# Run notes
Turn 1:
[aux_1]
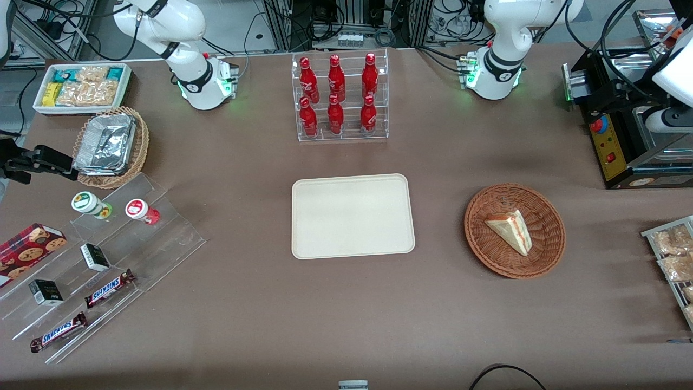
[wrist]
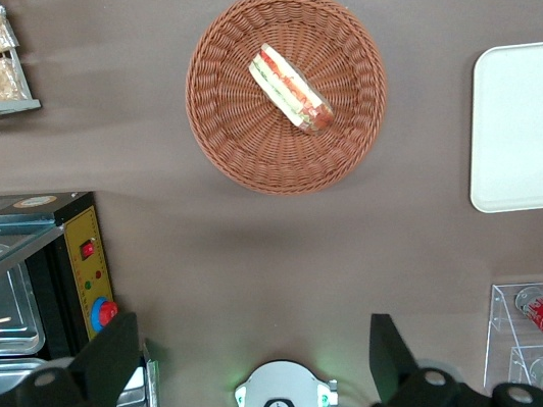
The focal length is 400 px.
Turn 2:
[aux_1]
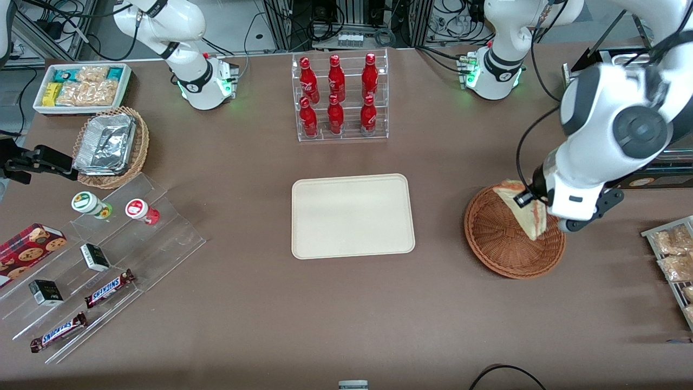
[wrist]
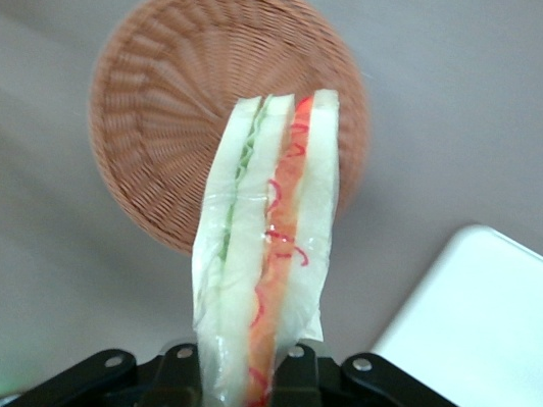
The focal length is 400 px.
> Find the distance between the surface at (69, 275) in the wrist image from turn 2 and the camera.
0.548 meters or so.
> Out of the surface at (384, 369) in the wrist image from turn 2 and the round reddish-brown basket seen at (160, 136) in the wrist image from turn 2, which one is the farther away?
I think the round reddish-brown basket seen at (160, 136) in the wrist image from turn 2.
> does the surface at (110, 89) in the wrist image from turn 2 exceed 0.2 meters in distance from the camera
Yes.
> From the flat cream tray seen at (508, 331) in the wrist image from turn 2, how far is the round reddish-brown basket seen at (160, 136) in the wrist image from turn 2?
The distance is about 0.488 meters.
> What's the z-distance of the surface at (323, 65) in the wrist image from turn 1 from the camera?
0.596 meters or so.
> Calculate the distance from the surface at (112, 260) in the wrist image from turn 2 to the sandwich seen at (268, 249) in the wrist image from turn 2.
About 0.456 meters apart.
